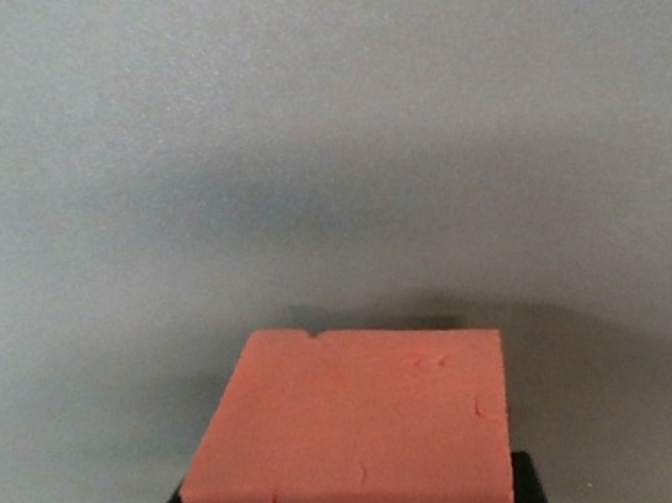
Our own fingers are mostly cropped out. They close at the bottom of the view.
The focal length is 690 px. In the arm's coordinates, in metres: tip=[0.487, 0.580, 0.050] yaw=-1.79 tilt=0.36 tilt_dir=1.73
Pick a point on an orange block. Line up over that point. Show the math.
Orange block: pixel (347, 487)
Where the gripper would land: (364, 482)
Error right in the picture ≈ 0.008 m, after correcting for the viewing angle (in raw pixels, the point is left of the landing spot)
Error up in the picture ≈ 0.018 m
Picture right, in the arm's axes = (cos(yaw), sin(yaw)) = (cos(-1.79), sin(-1.79)) = (-0.217, -0.976)
Picture up, in the arm's axes = (-sin(yaw), cos(yaw)) = (0.976, -0.217)
Move = error right × picture right + error up × picture up = 0.008 × (-0.217, -0.976) + 0.018 × (0.976, -0.217) = (0.016, -0.012) m
New position = tip + move = (0.487, 0.580) + (0.016, -0.012) = (0.503, 0.568) m
Length of the move = √(0.016² + (-0.012)²) = 0.02000 m
Lined up to begin with (within 0.02 m)? 0.02000 ≥ 0.02, so no
